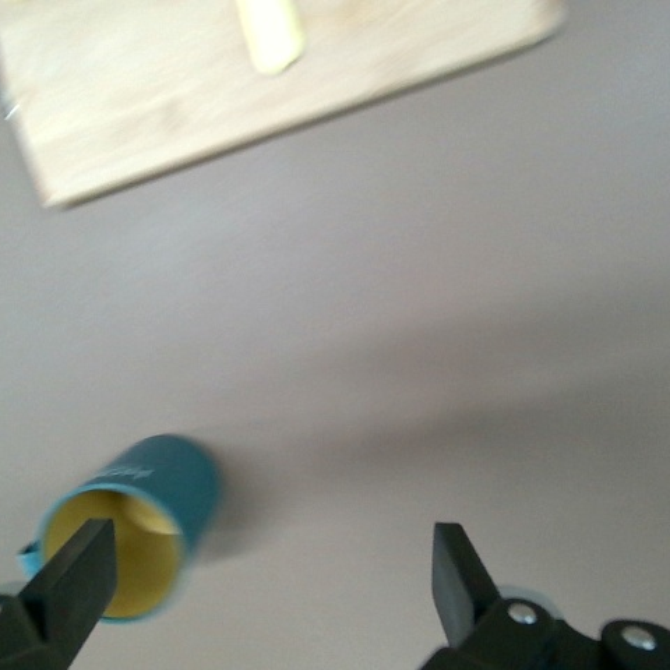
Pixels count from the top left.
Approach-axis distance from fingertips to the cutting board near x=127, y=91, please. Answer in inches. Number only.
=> 8.1
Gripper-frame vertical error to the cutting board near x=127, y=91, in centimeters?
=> up 19.5
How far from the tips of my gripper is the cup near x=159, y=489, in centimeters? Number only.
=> 16.0
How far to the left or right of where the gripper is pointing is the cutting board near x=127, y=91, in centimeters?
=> left 10.8
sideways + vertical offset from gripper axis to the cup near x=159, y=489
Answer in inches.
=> left 3.0; down 1.6
